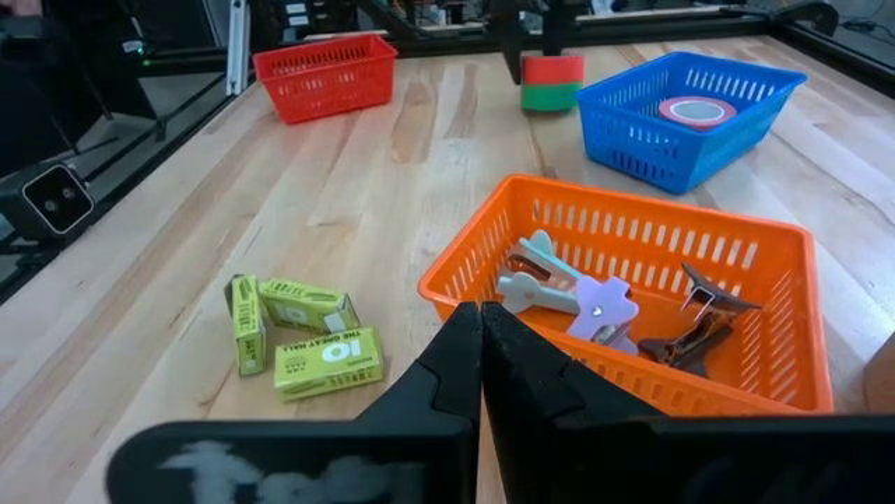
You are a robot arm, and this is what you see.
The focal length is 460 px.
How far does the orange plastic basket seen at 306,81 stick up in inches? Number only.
2.2
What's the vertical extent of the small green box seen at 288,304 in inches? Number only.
1.1
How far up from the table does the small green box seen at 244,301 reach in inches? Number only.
1.1
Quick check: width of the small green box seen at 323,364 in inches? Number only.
1.2
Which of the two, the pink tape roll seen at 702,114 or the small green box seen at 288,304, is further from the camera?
pink tape roll
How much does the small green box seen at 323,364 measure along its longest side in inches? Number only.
2.1
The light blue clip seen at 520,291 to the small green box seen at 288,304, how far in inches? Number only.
5.0
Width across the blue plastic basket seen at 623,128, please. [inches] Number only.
6.8
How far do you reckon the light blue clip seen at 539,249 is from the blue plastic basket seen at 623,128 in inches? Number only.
5.8
